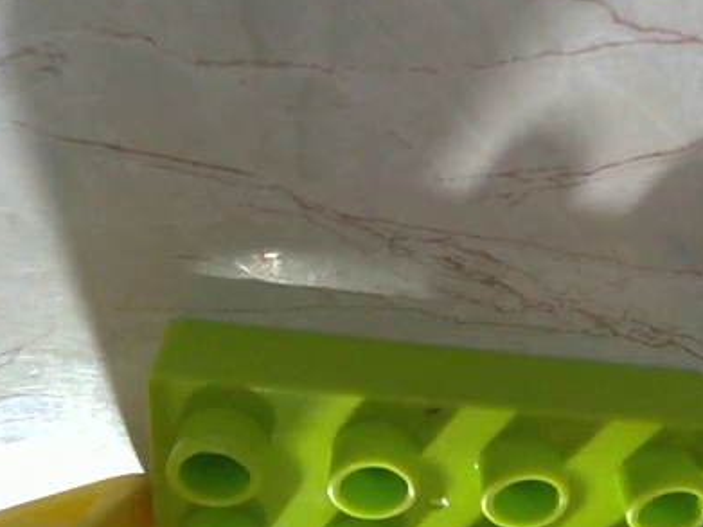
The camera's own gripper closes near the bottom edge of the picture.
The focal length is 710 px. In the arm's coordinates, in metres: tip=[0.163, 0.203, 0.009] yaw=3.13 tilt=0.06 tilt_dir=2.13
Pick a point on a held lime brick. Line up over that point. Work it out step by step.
Held lime brick: pixel (387, 380)
Where the gripper would land: (425, 504)
Error right in the image ≈ -0.004 m
Error up in the image ≈ 0.026 m
Image right, in the arm's axes = (cos(yaw), sin(yaw)) = (cos(3.13), sin(3.13)) = (-1.000, 0.012)
Image up, in the arm's axes = (-sin(yaw), cos(yaw)) = (-0.012, -1.000)
Move = error right · image right + error up · image up = -0.004 · (-1.000, 0.012) + 0.026 · (-0.012, -1.000) = (0.004, -0.026) m
Target = tip + move = (0.163, 0.203) + (0.004, -0.026) = (0.167, 0.177) m
Distance to move = √(0.004² + (-0.026)²) = 0.026 m
Lined up already (within 0.02 m)? 0.026 ≥ 0.02, so no
